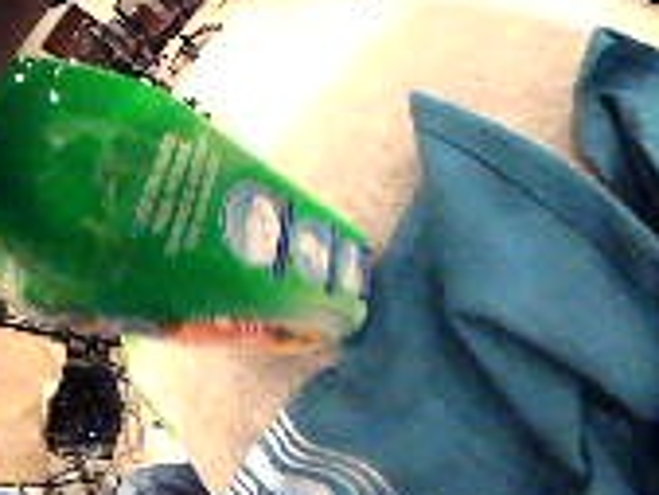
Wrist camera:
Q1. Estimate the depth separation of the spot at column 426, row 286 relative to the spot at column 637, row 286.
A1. Approx. 7.0 centimetres.

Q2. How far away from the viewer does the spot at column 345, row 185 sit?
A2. Approx. 17.7 centimetres.

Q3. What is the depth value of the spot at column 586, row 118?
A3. Approx. 9.7 centimetres.

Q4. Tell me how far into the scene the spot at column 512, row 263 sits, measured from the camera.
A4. Approx. 7.4 centimetres.

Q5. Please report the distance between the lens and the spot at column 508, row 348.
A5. Approx. 7.0 centimetres.

